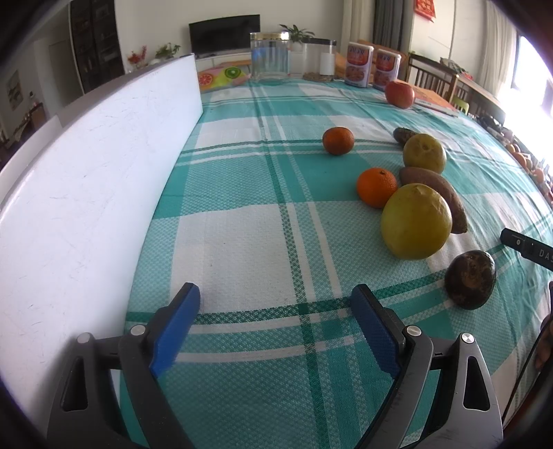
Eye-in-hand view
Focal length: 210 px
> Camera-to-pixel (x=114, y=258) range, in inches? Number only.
3.9
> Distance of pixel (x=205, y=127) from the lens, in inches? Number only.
9.7
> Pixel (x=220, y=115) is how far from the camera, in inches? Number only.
10.8
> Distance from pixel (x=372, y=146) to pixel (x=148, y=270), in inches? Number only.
10.0
